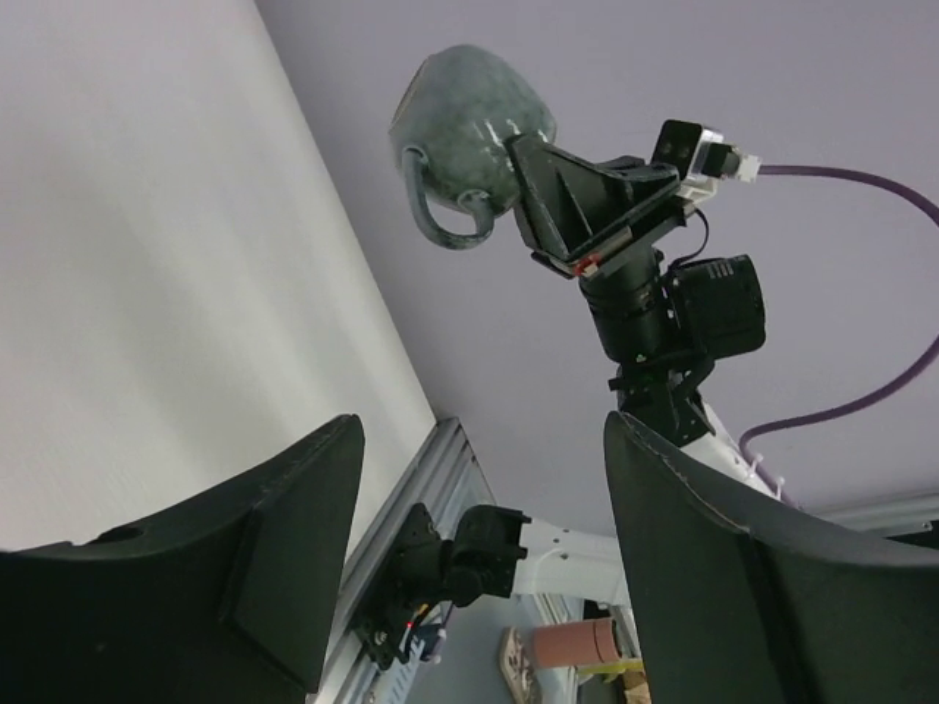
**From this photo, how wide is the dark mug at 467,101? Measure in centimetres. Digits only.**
8.6

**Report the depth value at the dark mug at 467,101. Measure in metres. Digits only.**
0.336

